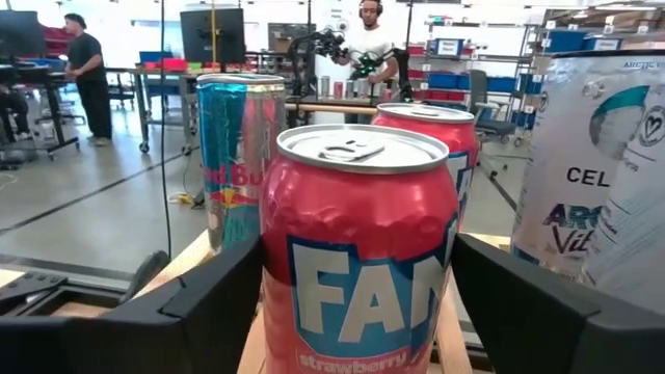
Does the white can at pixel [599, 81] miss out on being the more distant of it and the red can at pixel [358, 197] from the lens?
no
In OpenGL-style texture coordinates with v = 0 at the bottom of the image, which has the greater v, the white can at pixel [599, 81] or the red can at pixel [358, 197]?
the white can
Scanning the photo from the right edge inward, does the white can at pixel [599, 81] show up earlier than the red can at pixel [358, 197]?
yes
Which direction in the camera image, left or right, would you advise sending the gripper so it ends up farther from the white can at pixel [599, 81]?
left
